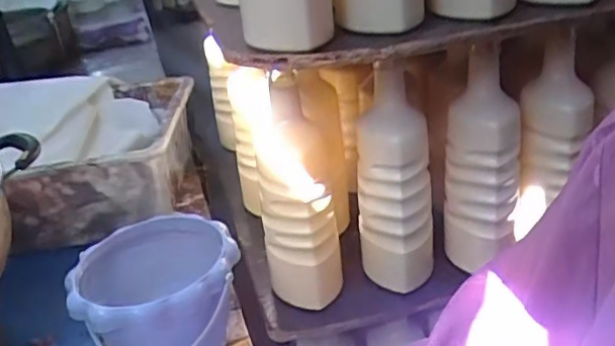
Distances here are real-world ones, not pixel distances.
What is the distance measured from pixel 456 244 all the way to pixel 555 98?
177 mm

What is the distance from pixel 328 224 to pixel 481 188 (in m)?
0.148

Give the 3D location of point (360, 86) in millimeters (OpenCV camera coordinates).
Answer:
(61, -99, 701)

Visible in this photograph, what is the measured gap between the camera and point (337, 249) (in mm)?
610

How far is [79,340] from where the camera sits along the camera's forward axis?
672 millimetres

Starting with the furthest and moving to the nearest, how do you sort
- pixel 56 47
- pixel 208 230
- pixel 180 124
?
pixel 56 47
pixel 180 124
pixel 208 230

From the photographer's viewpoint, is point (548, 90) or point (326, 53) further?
point (548, 90)

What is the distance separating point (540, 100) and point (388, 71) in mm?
154

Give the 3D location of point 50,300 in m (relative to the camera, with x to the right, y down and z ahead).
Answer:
(-0.315, 0.157, 0.752)

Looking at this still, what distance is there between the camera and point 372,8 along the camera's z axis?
19.48 inches

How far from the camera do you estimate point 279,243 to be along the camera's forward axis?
0.598 meters

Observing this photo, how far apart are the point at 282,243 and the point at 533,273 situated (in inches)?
13.12

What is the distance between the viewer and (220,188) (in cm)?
89.4

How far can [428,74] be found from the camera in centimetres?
69.4

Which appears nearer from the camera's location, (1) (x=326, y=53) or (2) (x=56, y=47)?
(1) (x=326, y=53)

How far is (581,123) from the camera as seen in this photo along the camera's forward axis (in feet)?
1.908

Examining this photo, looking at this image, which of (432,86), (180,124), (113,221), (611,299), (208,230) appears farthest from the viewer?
(180,124)

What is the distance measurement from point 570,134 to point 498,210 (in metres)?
0.099

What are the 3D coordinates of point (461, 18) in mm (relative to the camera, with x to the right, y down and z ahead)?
(125, -125, 498)

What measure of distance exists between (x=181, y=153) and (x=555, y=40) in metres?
0.614

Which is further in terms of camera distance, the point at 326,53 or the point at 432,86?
the point at 432,86

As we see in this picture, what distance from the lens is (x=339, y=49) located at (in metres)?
0.462

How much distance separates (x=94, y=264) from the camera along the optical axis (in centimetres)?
62.1
